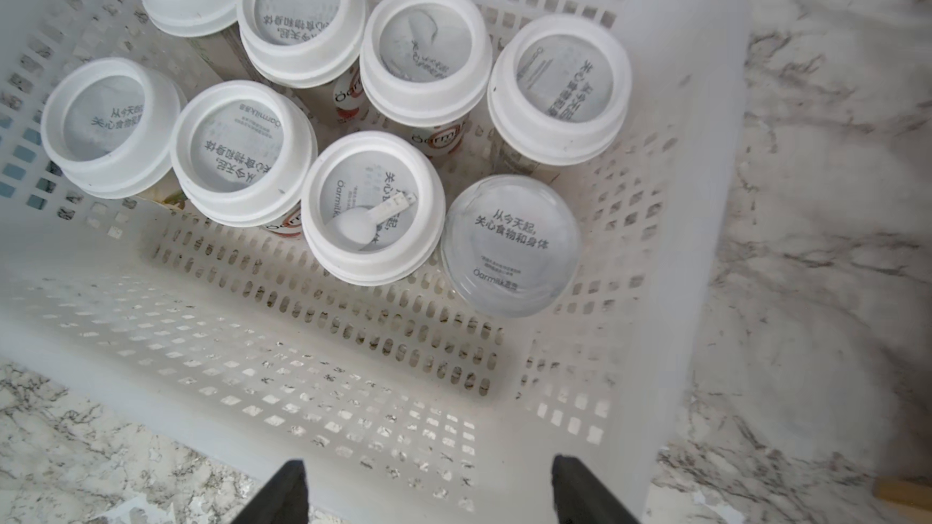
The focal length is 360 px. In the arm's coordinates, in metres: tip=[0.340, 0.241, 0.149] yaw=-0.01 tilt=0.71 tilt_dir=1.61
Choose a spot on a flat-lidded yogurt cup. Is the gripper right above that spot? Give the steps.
Flat-lidded yogurt cup: at (428, 53)
Spot straight below the gripper: (430, 434)
Error right in the picture ≈ -0.001 m
Error up in the picture ≈ 0.174 m
Picture right, in the arm's axes = (cos(yaw), sin(yaw)) = (cos(-0.01), sin(-0.01)) = (1.000, -0.010)
Picture up, in the arm's axes = (-sin(yaw), cos(yaw)) = (0.010, 1.000)
Move = error right · picture right + error up · picture up = -0.001 · (1.000, -0.010) + 0.174 · (0.010, 1.000) = (0.001, 0.174) m
New position = tip + move = (0.340, 0.241) + (0.001, 0.174) = (0.341, 0.415) m
Length of the move = √(0.001² + 0.174²) = 0.174 m
Lined up (within 0.02 m)? 0.174 ≥ 0.02, so no
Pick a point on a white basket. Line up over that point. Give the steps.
White basket: at (428, 402)
Spot straight below the gripper: (430, 434)
Error right in the picture ≈ -0.002 m
Error up in the picture ≈ 0.012 m
Picture right, in the arm's axes = (cos(yaw), sin(yaw)) = (cos(-0.01), sin(-0.01)) = (1.000, -0.010)
Picture up, in the arm's axes = (-sin(yaw), cos(yaw)) = (0.010, 1.000)
Move = error right · picture right + error up · picture up = -0.002 · (1.000, -0.010) + 0.012 · (0.010, 1.000) = (-0.002, 0.012) m
New position = tip + move = (0.340, 0.241) + (-0.002, 0.012) = (0.338, 0.253) m
Length of the move = √((-0.002)² + 0.012²) = 0.012 m
Lined up to begin with (within 0.02 m)? 0.012 < 0.02, so yes
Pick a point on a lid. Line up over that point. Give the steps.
Lid: at (510, 246)
Spot straight below the gripper: (430, 434)
Error right in the picture ≈ 0.042 m
Error up in the picture ≈ 0.087 m
Picture right, in the arm's axes = (cos(yaw), sin(yaw)) = (cos(-0.01), sin(-0.01)) = (1.000, -0.010)
Picture up, in the arm's axes = (-sin(yaw), cos(yaw)) = (0.010, 1.000)
Move = error right · picture right + error up · picture up = 0.042 · (1.000, -0.010) + 0.087 · (0.010, 1.000) = (0.043, 0.087) m
New position = tip + move = (0.340, 0.241) + (0.043, 0.087) = (0.383, 0.328) m
Length of the move = √(0.043² + 0.087²) = 0.097 m
Lined up to begin with (within 0.02 m)? 0.097 ≥ 0.02, so no
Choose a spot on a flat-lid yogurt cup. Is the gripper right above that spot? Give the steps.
Flat-lid yogurt cup: at (243, 144)
Spot straight below the gripper: (430, 434)
Error right in the picture ≈ -0.092 m
Error up in the picture ≈ 0.129 m
Picture right, in the arm's axes = (cos(yaw), sin(yaw)) = (cos(-0.01), sin(-0.01)) = (1.000, -0.010)
Picture up, in the arm's axes = (-sin(yaw), cos(yaw)) = (0.010, 1.000)
Move = error right · picture right + error up · picture up = -0.092 · (1.000, -0.010) + 0.129 · (0.010, 1.000) = (-0.091, 0.130) m
New position = tip + move = (0.340, 0.241) + (-0.091, 0.130) = (0.249, 0.371) m
Length of the move = √((-0.091)² + 0.130²) = 0.159 m
Lined up (within 0.02 m)? 0.159 ≥ 0.02, so no
